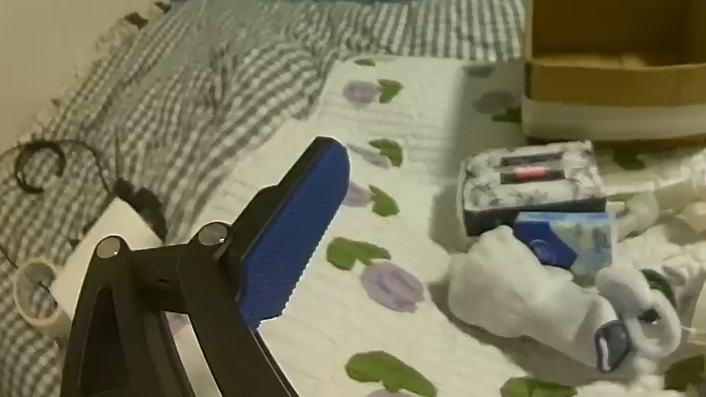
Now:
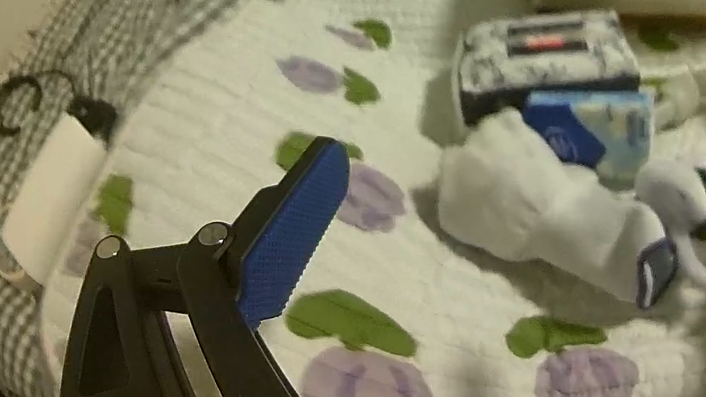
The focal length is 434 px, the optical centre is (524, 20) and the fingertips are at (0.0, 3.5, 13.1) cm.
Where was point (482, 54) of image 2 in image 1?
[480, 181]
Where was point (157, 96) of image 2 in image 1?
[220, 201]
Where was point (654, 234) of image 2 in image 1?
[608, 318]
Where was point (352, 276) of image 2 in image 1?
[389, 341]
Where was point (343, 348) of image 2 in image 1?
[386, 390]
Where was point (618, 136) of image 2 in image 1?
[587, 246]
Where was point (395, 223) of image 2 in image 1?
[417, 307]
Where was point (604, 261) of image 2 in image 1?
[573, 337]
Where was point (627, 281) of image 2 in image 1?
[589, 351]
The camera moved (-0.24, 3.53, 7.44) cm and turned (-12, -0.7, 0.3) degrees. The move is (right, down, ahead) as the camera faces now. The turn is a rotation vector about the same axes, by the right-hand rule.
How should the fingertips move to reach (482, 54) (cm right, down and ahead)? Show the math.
Match in image 1: (480, 181)
Lens distortion: too large to triangulate
Depth ≈ 27.5 cm
Right of the camera = (x − centre x) × depth ÷ focal length = (482 − 524) × 27.5 ÷ 434 = -2.7 cm
Down from the camera = (y − centre y) × depth ÷ focal length = (54 − 20) × 27.5 ÷ 434 = 2.2 cm
From the fingertips = (right, down, depth) − fingertips = (-2.7, 2.2, 27.5) − (0.0, 3.5, 13.1) = (-2.7, -1.3, 14.4) cm
Would the fingertips close on that exact spot? no
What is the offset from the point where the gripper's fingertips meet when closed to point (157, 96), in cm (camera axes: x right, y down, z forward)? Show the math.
Match in image 1: (220, 201)
Lens distortion: too large to triangulate
Depth ≈ 17.1 cm
Right of the camera ≈ -20.2 cm
Down from the camera ≈ 4.1 cm
From the fingertips = (right, down, depth) − fingertips = (-20.2, 4.1, 17.1) − (0.0, 3.5, 13.1) = (-20.2, 0.6, 4.0) cm
Would the fingertips close on that exact spot? no
